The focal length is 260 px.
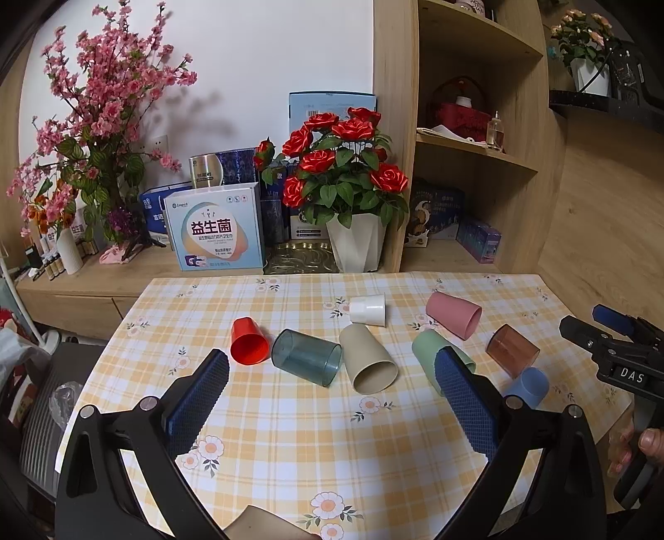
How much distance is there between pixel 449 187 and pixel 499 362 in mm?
678

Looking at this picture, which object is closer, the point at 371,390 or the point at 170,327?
the point at 371,390

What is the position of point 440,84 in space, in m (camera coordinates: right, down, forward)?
(0.373, -0.647, 0.621)

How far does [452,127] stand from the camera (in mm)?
628

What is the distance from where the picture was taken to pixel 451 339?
17.94 inches

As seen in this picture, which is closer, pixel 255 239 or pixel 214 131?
pixel 255 239

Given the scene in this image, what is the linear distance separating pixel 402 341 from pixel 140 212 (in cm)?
99.8

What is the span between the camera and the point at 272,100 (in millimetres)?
708

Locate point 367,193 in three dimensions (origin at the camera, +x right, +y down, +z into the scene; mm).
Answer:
(76, -169, 505)

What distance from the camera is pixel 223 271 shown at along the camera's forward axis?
705mm

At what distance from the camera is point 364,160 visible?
44.0 centimetres

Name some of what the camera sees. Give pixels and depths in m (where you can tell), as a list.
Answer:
- wooden sideboard (104, 278)
- table (291, 436): 0.296 m
- small white cup (367, 310): 0.462 m
- blue cup (527, 387): 0.232 m
- clear teal cup (306, 356)
- pink cup (453, 314): 0.444 m

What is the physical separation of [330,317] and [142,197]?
839 millimetres

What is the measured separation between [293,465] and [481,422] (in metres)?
0.293

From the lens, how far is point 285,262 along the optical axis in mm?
752

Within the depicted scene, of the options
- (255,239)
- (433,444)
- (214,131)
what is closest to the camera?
(433,444)

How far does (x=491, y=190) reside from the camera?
0.745 m

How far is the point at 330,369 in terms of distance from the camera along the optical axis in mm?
364
